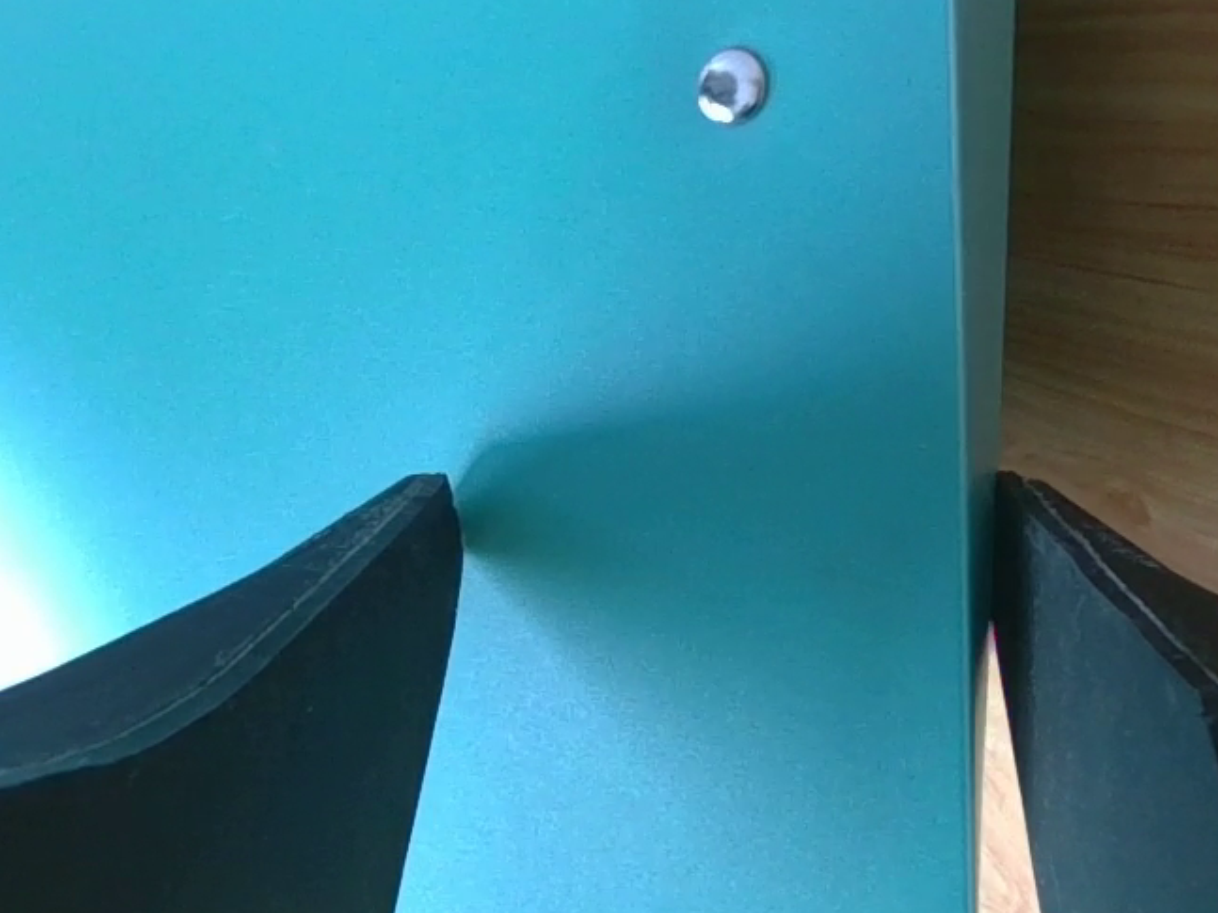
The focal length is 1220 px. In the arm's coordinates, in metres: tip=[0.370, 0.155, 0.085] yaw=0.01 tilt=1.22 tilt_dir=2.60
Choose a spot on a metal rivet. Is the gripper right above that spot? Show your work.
Metal rivet: at (738, 76)
Where the gripper would land: (713, 500)
Error right in the picture ≈ 0.008 m
Error up in the picture ≈ 0.053 m
Picture right, in the arm's axes = (cos(yaw), sin(yaw)) = (cos(0.01), sin(0.01)) = (1.000, 0.010)
Picture up, in the arm's axes = (-sin(yaw), cos(yaw)) = (-0.010, 1.000)
Move = error right × picture right + error up × picture up = 0.008 × (1.000, 0.010) + 0.053 × (-0.010, 1.000) = (0.007, 0.053) m
Goal = tip + move = (0.370, 0.155) + (0.007, 0.053) = (0.377, 0.208) m
Distance to move = √(0.007² + 0.053²) = 0.053 m
Lined up (within 0.02 m)? 0.053 ≥ 0.02, so no
